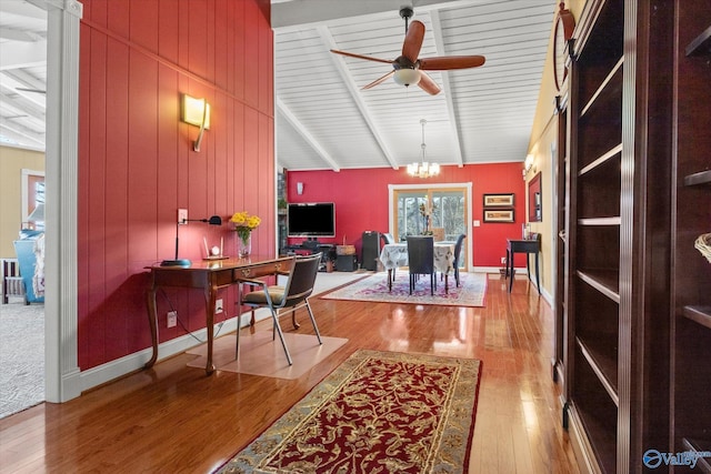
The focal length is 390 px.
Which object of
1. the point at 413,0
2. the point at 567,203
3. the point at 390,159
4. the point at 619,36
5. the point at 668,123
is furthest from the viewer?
the point at 390,159

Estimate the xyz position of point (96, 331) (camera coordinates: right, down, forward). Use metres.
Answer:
(-1.69, 0.61, 2.56)

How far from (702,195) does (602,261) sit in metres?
1.19

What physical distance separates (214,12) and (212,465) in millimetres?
3708

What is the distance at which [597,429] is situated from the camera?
5.60 ft

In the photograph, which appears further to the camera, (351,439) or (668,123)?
(351,439)

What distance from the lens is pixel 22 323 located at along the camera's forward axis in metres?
4.12

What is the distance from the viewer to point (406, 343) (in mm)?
3436

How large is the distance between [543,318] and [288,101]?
17.4 ft

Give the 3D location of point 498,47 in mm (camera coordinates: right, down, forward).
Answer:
(1866, -2483, 5156)

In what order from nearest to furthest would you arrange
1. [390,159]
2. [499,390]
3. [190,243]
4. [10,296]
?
[499,390], [190,243], [10,296], [390,159]

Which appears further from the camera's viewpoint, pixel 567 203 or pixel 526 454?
pixel 567 203

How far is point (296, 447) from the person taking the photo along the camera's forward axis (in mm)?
1794

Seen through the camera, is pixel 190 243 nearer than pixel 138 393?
No

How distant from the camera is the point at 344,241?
9.71 meters

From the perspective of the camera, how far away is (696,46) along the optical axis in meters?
0.88

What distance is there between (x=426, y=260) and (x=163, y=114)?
12.5ft

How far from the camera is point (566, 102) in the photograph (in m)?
2.24

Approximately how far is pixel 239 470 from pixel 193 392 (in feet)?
3.21

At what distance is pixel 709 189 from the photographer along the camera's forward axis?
2.98ft

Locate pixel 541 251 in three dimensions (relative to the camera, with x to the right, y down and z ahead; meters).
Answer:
(2.79, 0.22, 5.93)

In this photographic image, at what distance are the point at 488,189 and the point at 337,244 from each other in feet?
12.3

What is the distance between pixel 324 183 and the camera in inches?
390
